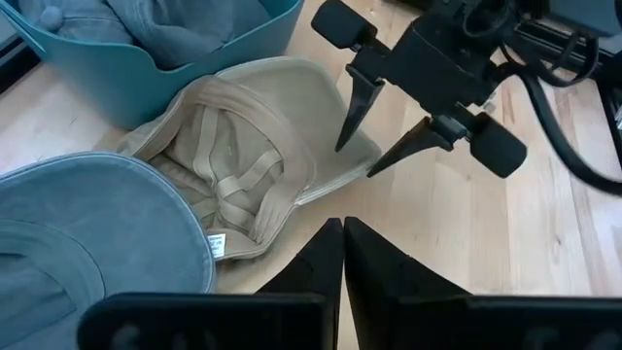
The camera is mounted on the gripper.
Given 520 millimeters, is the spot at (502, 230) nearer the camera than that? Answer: yes
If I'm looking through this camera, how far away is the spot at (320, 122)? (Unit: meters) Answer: 0.357 meters
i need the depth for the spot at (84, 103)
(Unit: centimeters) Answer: 30.4 centimeters
